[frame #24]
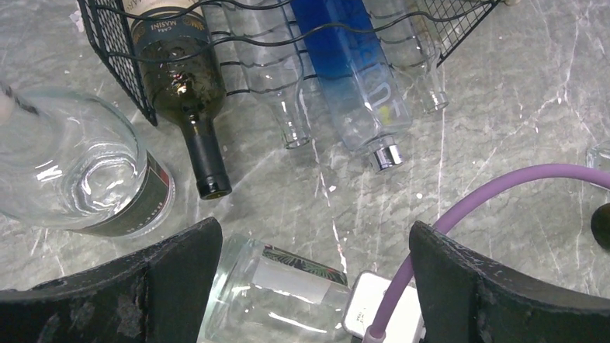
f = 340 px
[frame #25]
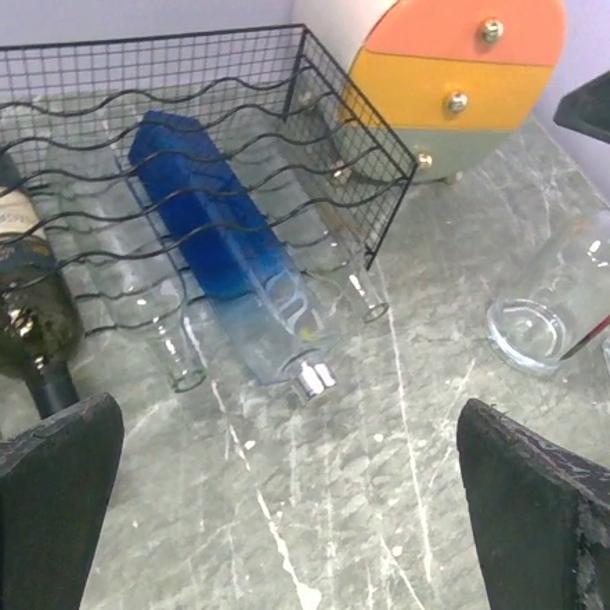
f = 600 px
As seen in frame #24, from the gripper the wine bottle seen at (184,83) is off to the left.
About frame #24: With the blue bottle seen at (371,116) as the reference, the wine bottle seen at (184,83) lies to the left in the picture.
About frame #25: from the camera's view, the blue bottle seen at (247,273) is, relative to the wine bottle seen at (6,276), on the right.
